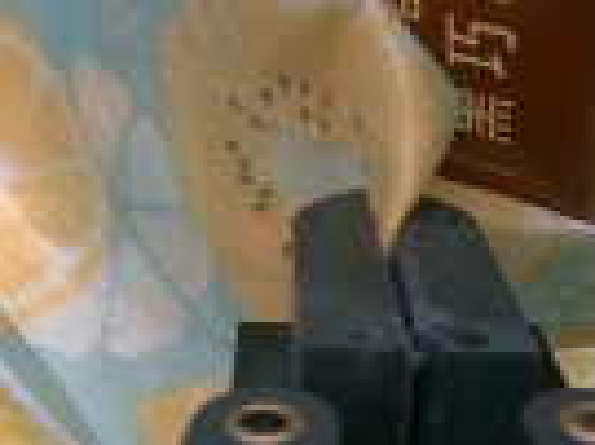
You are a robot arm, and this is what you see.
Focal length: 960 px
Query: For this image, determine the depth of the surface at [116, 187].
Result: Approximately 15.7 cm.
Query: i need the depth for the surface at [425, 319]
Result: The depth is 8.4 cm.
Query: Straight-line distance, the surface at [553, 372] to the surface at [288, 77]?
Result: They're about 5.0 cm apart.
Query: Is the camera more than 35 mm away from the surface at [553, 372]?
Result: Yes
